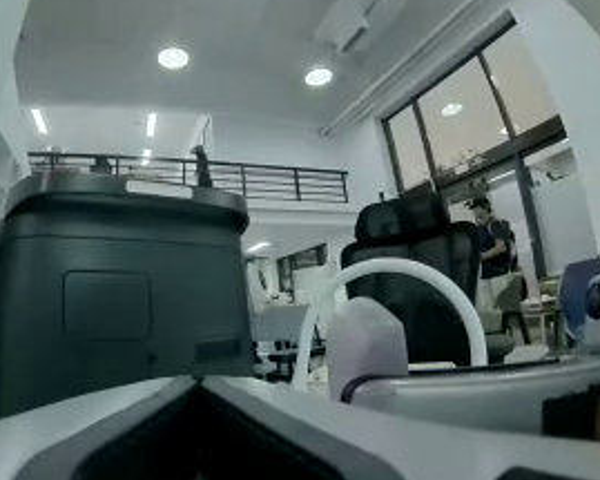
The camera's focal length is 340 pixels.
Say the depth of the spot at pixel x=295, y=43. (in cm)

493.7 cm.

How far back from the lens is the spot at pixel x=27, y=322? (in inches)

16.1 in.

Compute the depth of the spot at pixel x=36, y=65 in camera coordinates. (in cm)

391.3 cm.

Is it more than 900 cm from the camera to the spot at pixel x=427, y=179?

No.

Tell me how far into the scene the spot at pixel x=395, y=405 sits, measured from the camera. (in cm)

10.7 cm.

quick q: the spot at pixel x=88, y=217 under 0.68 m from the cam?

Yes.

